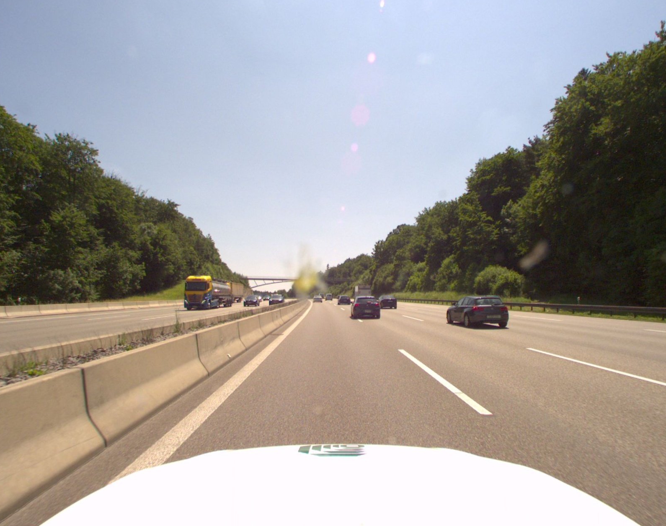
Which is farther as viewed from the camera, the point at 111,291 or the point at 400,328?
the point at 111,291

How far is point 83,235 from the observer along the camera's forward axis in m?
60.2

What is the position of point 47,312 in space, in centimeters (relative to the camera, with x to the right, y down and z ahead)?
(-2395, 416, 3349)

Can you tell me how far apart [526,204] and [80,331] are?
184 feet

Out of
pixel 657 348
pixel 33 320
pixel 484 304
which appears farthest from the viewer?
pixel 33 320

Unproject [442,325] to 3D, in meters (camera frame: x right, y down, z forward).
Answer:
(5.26, 3.02, 19.53)

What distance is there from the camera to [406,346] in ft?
38.4

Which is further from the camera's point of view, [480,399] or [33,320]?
[33,320]

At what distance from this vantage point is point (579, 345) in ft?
38.0

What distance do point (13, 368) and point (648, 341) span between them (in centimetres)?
1582

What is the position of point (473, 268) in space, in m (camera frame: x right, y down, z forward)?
(22.34, 1.02, 65.19)

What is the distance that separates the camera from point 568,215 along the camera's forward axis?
154ft

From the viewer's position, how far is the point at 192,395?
6003 millimetres

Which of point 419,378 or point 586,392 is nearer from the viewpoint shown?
point 586,392

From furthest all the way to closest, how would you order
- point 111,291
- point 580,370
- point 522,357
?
1. point 111,291
2. point 522,357
3. point 580,370

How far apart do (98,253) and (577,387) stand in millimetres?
75271

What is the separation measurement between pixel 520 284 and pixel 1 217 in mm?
72081

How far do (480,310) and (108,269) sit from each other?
219 ft

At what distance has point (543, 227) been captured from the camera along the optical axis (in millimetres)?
56090

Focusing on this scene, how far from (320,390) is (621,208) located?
149ft

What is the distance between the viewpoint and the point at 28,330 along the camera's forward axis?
18562mm

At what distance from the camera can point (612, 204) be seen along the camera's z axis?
141ft

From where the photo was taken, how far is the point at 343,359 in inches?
364
